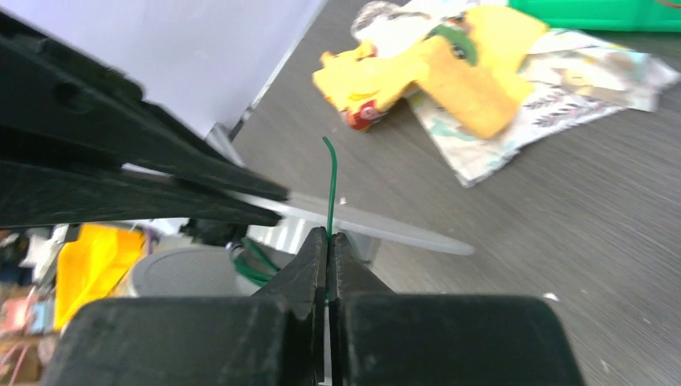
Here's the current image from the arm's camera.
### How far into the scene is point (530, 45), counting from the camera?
About 36.2 cm.

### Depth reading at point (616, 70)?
About 31.3 cm from the camera.

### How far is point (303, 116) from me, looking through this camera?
About 60.8 cm from the camera.

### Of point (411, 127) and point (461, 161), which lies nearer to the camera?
Point (461, 161) sits closer.

